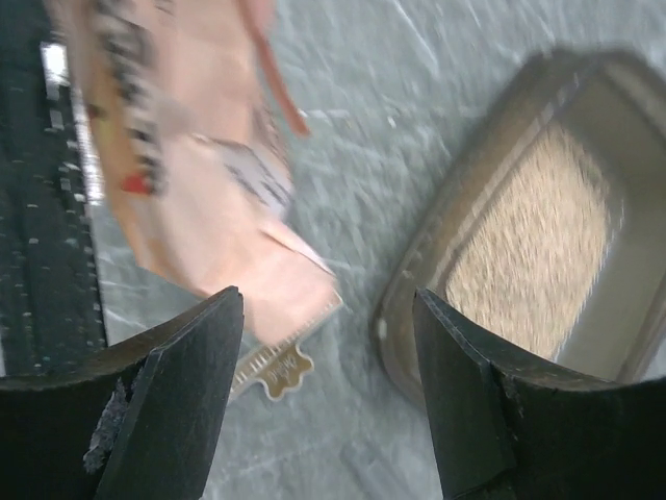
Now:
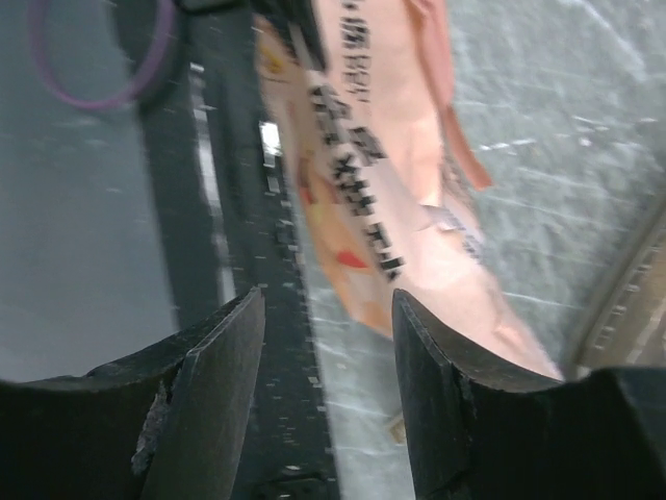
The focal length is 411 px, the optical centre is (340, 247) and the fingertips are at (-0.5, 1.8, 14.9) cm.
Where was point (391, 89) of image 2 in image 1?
[199, 5]
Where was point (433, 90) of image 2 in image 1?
[247, 18]
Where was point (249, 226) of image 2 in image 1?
[19, 166]
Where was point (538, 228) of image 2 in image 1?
[349, 197]
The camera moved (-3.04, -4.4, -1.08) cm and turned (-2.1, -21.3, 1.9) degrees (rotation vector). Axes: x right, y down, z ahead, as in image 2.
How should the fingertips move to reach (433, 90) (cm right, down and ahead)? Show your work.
Match in image 1: (247, 18)
Lens distortion: small
Without the rotation = (247, 18) rotated by (2.1, 21.3, -1.9) degrees = (394, 3)
Shift in y = 3 − 90 = -87 px
Pixels from centre = 3 − 247 = -244 px
Depth = (focal length × move down − pixels from centre × move ahead) / shift = (411 × (-4.4) − (-244) × (-1.08)) / (-87) = (-1808.4 − 263.52) / (-87) = -2071.92 / (-87) = 23.8 cm
Right of the camera = (x − centre x) × depth / focal length = (433 − 340) × 23.8 / 411 = 5.4 cm
Down from the camera = (y − centre y) × depth / focal length = (90 − 247) × 23.8 / 411 = -9.1 cm
Offset = (right, down, depth) − fingertips = (5.4, -9.1, 23.8) − (-0.5, 1.8, 14.9) = (5.9, -10.9, 8.9) cm
Between the fingers? no
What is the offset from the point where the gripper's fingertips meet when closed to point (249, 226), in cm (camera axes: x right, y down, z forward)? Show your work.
Match in image 1: (19, 166)
Lens distortion: small
Without the rotation = (19, 166) rotated by (2.1, 21.3, -1.9) degrees = (213, 173)
Shift in y = 173 − 226 = -53 px
Pixels from centre = 173 − 247 = -74 px
Depth = (focal length × move down − pixels from centre × move ahead) / shift = (411 × (-4.4) − (-74) × (-1.08)) / (-53) = (-1808.4 − 79.92) / (-53) = -1888.32 / (-53) = 35.6 cm
Right of the camera = (x − centre x) × depth / focal length = (249 − 340) × 35.6 / 411 = -7.9 cm
Down from the camera = (y − centre y) × depth / focal length = (226 − 247) × 35.6 / 411 = -1.8 cm
Offset = (right, down, depth) − fingertips = (-7.9, -1.8, 35.6) − (-0.5, 1.8, 14.9) = (-7.4, -3.6, 20.7) cm
Between the fingers? no
